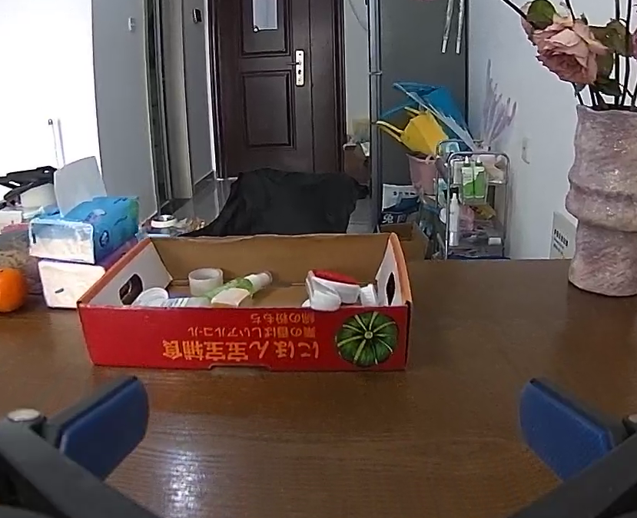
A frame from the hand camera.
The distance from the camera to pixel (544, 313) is 2.1 feet.
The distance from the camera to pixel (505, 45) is 7.2 feet.
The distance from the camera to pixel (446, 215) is 7.6 feet.
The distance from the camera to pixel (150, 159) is 12.0 feet.
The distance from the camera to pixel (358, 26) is 15.1 feet.
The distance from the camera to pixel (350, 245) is 2.4 feet.
